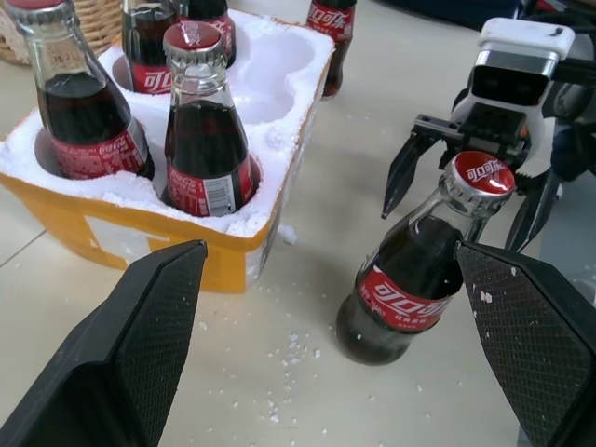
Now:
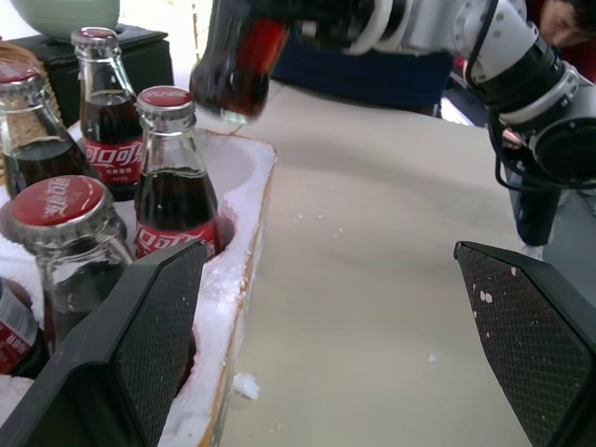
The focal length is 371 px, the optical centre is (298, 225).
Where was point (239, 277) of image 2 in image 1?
[295, 136]
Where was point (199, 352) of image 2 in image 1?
[262, 180]
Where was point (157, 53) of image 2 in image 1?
out of view
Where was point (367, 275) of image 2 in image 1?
hidden
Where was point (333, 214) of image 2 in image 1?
[377, 116]
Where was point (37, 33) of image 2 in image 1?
out of view
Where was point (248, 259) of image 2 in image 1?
[302, 125]
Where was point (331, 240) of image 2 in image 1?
[371, 138]
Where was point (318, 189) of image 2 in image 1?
[367, 93]
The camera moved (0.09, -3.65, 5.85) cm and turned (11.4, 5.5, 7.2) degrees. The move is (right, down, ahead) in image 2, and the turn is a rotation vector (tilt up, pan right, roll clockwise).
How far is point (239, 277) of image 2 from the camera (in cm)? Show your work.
Same point in image 1: (295, 136)
Lens distortion: small
With the camera's turn undone = (295, 136) rotated by (-11.4, -5.5, -7.2) degrees = (253, 214)
Disparity in y = 214 − 277 = -63 px
Pixels from centre = 214 − 225 = -11 px
Depth = (focal length × move down − pixels from centre × move ahead) ÷ disparity = (371 × (-3.65) − (-11) × 5.85) ÷ (-63) = (-1354.15 − (-64.35)) ÷ (-63) = -1289.8 ÷ (-63) = 20.5 cm
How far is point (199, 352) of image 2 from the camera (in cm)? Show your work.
Same point in image 1: (262, 180)
Lens distortion: small
With the camera's turn undone = (262, 180) rotated by (-11.4, -5.5, -7.2) degrees = (225, 261)
Disparity in y = 261 − 352 = -91 px
Pixels from centre = 261 − 225 = 36 px
Depth = (focal length × move down − pixels from centre × move ahead) ÷ disparity = (371 × (-3.65) − 36 × 5.85) ÷ (-91) = (-1354.15 − 210.6) ÷ (-91) = -1564.75 ÷ (-91) = 17.2 cm
